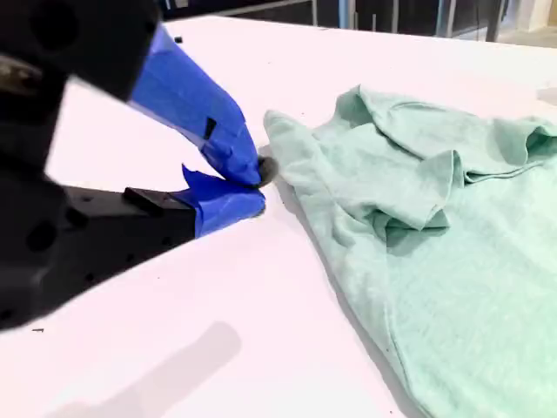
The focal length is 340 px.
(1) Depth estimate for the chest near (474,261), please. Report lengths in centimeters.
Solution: about 17.5cm
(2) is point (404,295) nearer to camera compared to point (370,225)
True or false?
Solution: true
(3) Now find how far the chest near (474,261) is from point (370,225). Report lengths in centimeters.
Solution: about 5.6cm
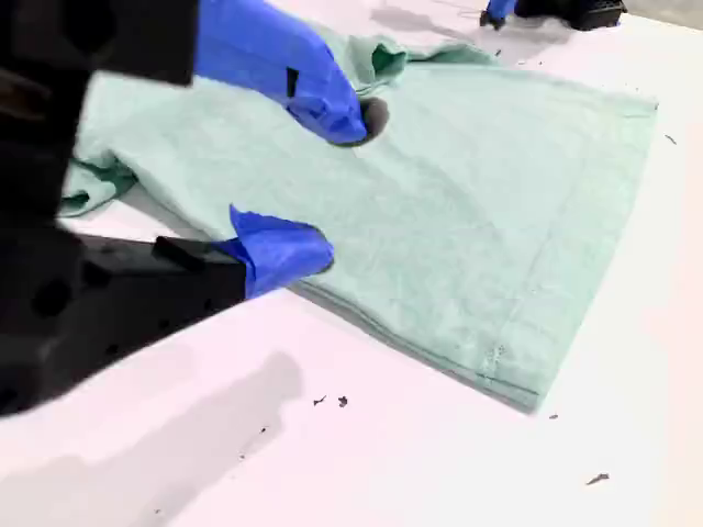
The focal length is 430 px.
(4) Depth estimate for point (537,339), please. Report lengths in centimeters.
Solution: about 18.0cm
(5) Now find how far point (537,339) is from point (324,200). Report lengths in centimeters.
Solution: about 12.1cm
